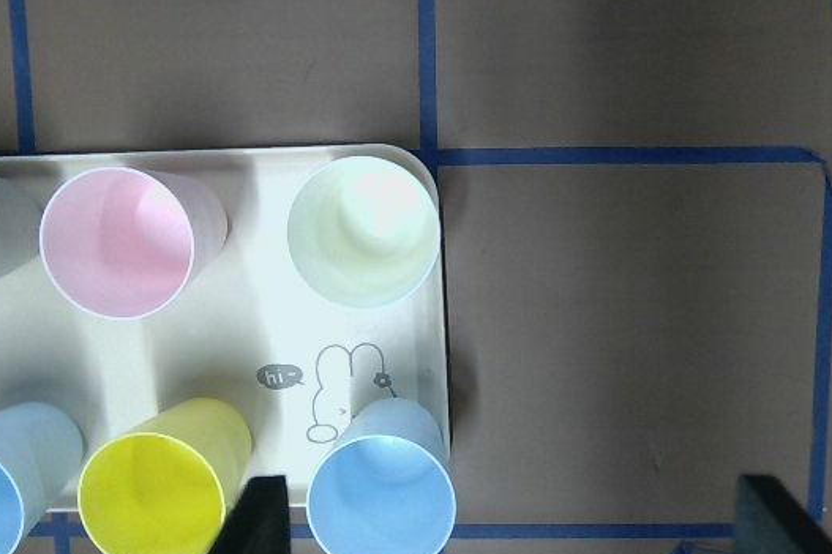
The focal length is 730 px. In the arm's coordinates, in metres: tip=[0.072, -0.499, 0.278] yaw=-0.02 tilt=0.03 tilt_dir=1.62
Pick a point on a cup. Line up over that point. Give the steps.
Cup: pixel (382, 507)
Spot straight below the gripper: (486, 281)
Gap right in the picture ≈ -0.063 m
Gap up in the picture ≈ -0.128 m
Picture right, in the arm's axes = (cos(yaw), sin(yaw)) = (cos(-0.02), sin(-0.02)) = (1.000, -0.020)
Picture up, in the arm's axes = (-sin(yaw), cos(yaw)) = (0.020, 1.000)
Move = gap right × picture right + gap up × picture up = -0.063 × (1.000, -0.020) + (-0.128) × (0.020, 1.000) = (-0.066, -0.127) m
New position = tip + move = (0.072, -0.499) + (-0.066, -0.127) = (0.006, -0.626) m
Length of the move = √((-0.066)² + (-0.127)²) = 0.143 m
Lined up to begin with (within 0.02 m)? 0.143 ≥ 0.02, so no
